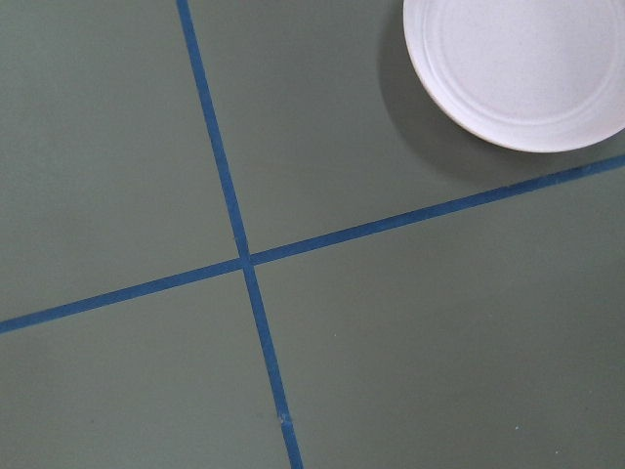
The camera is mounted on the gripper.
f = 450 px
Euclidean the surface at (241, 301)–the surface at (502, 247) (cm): 23.0
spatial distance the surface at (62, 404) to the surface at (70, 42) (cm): 32.1
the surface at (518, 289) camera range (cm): 39.0
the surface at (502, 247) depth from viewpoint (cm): 39.2
